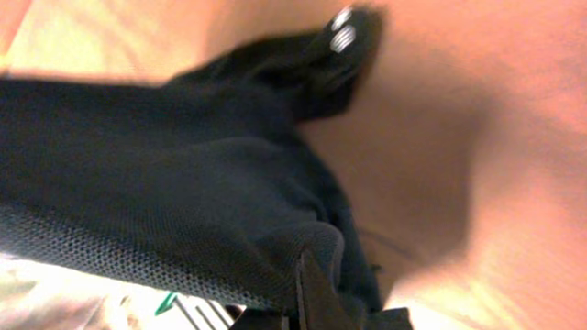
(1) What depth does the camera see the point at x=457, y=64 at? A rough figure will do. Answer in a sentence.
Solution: It's about 31 centimetres away.
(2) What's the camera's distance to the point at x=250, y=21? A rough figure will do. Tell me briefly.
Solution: Roughly 41 centimetres.
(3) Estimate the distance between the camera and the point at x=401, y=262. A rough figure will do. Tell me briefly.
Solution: Close to 31 centimetres.
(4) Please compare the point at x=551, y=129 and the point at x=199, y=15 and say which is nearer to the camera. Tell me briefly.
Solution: Looks like the point at x=551, y=129.
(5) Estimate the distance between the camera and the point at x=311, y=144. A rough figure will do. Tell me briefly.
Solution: Maybe 36 centimetres.
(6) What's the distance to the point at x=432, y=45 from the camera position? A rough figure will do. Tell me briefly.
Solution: Around 32 centimetres.
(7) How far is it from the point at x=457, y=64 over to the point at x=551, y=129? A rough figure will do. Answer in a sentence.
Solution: I'd say 10 centimetres.
